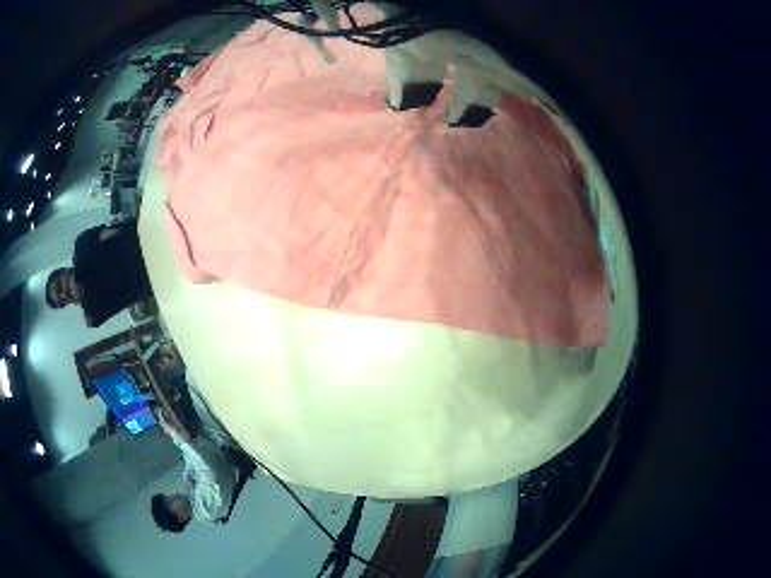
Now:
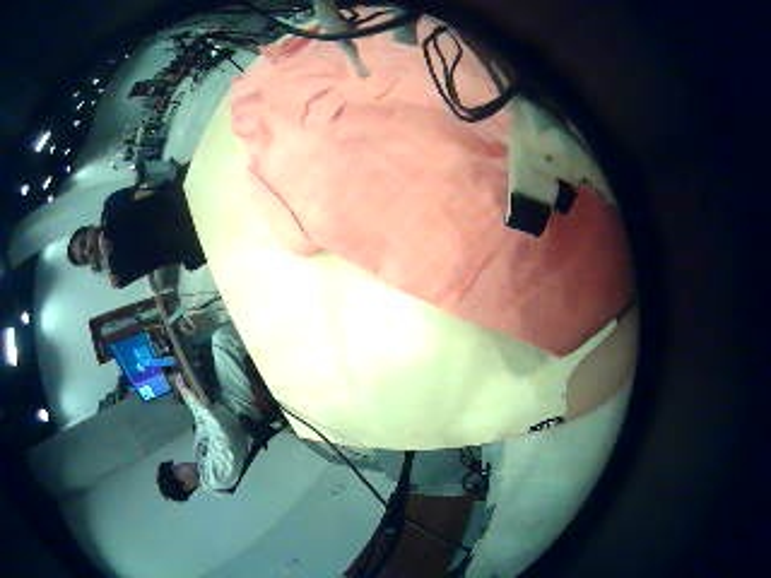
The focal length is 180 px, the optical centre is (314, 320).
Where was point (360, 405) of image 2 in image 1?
[298, 455]
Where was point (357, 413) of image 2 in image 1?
[298, 460]
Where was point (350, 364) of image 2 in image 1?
[276, 420]
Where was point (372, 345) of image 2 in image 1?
[287, 406]
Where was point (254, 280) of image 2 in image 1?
[189, 333]
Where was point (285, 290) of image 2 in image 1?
[211, 346]
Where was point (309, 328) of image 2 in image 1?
[236, 383]
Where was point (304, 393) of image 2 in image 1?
[253, 438]
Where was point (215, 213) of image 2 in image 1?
[156, 263]
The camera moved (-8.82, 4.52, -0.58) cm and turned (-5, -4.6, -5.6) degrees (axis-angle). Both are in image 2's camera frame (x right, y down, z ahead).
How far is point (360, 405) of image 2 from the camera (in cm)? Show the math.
In image 1: (298, 455)
Lens distortion: too large to triangulate
Depth by eye ≈ 23.9 cm
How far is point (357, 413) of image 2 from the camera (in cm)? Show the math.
In image 1: (298, 460)
Lens distortion: too large to triangulate
Depth by eye ≈ 24.7 cm
